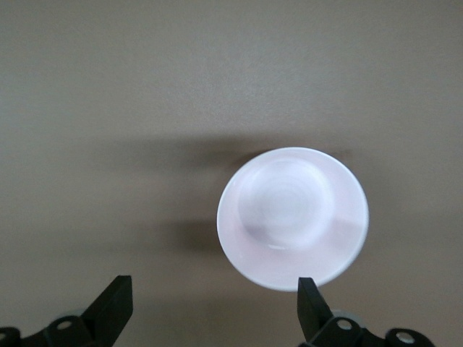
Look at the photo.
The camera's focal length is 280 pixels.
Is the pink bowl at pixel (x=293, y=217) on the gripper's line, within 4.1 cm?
Nope.
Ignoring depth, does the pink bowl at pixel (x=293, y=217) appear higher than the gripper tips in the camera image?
Yep.
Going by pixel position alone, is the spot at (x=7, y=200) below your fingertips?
Nope.
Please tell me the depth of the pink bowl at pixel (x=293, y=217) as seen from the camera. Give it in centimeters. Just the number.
27.7
